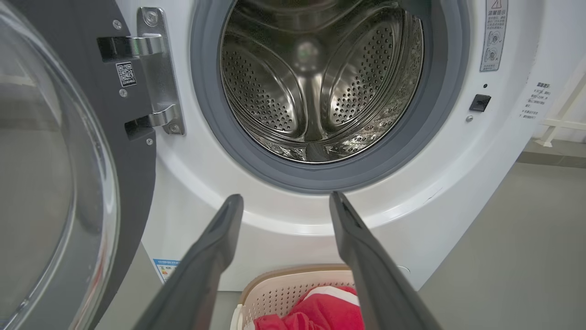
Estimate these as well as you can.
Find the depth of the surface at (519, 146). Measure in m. 0.292
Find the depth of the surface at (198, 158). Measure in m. 0.290
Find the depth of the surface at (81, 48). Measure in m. 0.143
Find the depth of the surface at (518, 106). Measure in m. 0.257
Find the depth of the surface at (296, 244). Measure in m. 0.378
